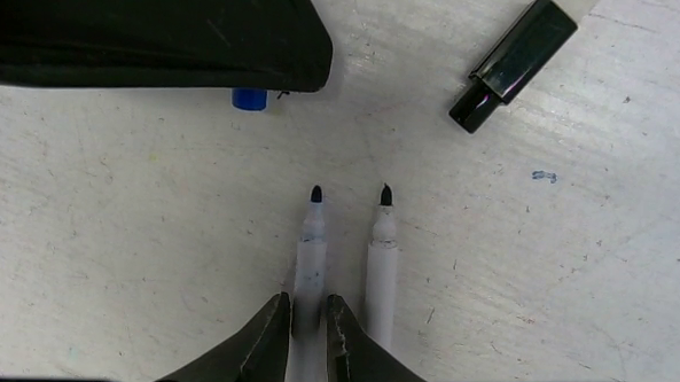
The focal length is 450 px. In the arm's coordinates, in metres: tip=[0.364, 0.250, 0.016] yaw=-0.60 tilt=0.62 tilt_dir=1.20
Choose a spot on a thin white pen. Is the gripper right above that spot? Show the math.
Thin white pen: at (301, 381)
Where the gripper would land: (306, 306)
Error right in the picture ≈ -0.002 m
Error up in the picture ≈ -0.026 m
Picture right, in the arm's axes = (cos(yaw), sin(yaw)) = (cos(-0.60), sin(-0.60)) = (0.825, -0.565)
Picture up, in the arm's axes = (-sin(yaw), cos(yaw)) = (0.565, 0.825)
Move = error right × picture right + error up × picture up = -0.002 × (0.825, -0.565) + (-0.026) × (0.565, 0.825) = (-0.016, -0.020) m
Goal = tip + move = (0.364, 0.250) + (-0.016, -0.020) = (0.348, 0.230) m
Distance to move = √((-0.016)² + (-0.020)²) = 0.026 m
Lined up (within 0.02 m)? 0.026 ≥ 0.02, so no
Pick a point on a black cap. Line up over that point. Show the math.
Black cap: at (479, 101)
Where the gripper would land: (306, 306)
Error right in the picture ≈ 0.047 m
Error up in the picture ≈ 0.064 m
Picture right, in the arm's axes = (cos(yaw), sin(yaw)) = (cos(-0.60), sin(-0.60)) = (0.825, -0.565)
Picture up, in the arm's axes = (-sin(yaw), cos(yaw)) = (0.565, 0.825)
Move = error right × picture right + error up × picture up = 0.047 × (0.825, -0.565) + 0.064 × (0.565, 0.825) = (0.075, 0.026) m
Goal = tip + move = (0.364, 0.250) + (0.075, 0.026) = (0.439, 0.276) m
Distance to move = √(0.075² + 0.026²) = 0.079 m
Lined up before moving (within 0.02 m)? 0.079 ≥ 0.02, so no
